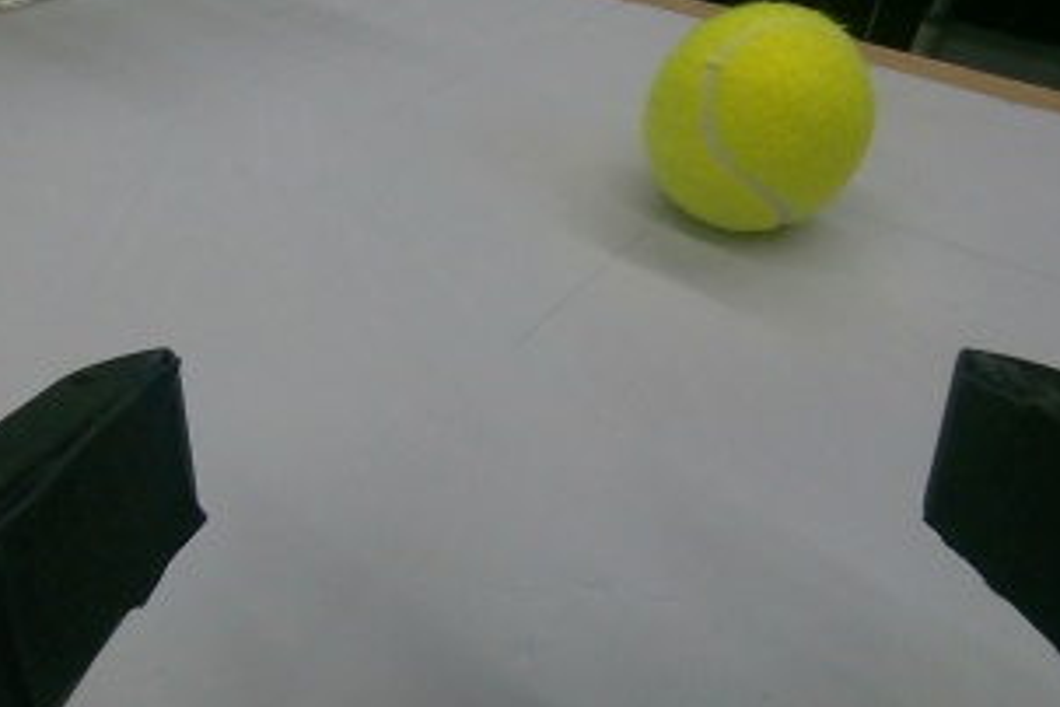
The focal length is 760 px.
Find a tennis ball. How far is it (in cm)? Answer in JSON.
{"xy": [760, 89], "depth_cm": 20.0}
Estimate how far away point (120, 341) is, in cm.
19.0
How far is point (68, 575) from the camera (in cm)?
6.6
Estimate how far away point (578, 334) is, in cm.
20.2
